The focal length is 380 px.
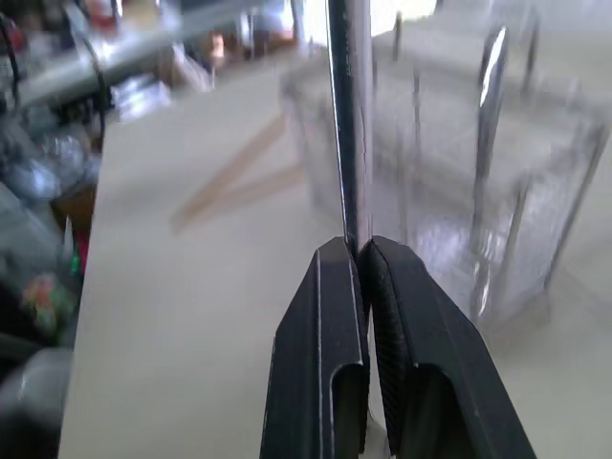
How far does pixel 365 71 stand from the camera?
74 millimetres

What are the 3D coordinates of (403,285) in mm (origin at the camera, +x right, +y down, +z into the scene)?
(19, 11, 70)

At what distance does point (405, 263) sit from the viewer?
0.077 m

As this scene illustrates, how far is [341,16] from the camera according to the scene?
69 mm

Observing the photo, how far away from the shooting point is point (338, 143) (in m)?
0.079

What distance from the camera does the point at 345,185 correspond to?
0.082 metres

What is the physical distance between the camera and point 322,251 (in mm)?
85

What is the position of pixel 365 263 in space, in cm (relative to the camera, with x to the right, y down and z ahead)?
(1.5, 0.8, 8.9)

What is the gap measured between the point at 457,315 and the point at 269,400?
35 mm

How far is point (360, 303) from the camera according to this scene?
69 mm

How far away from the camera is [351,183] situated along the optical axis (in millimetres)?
81

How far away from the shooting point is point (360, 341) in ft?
0.202

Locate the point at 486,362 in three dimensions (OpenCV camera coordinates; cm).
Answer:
(3.0, 2.1, 6.0)
